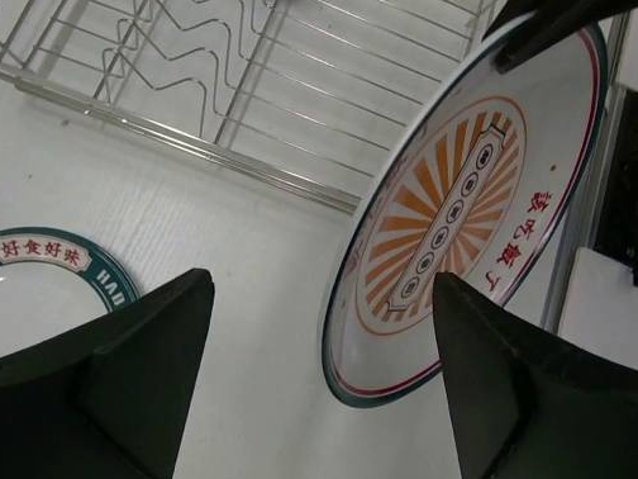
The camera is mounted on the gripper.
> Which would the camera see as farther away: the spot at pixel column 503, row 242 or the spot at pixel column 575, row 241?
The spot at pixel column 575, row 241 is deeper.
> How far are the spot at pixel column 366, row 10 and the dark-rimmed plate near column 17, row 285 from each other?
413 millimetres or so.
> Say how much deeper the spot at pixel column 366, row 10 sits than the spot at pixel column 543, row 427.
438 millimetres, approximately.
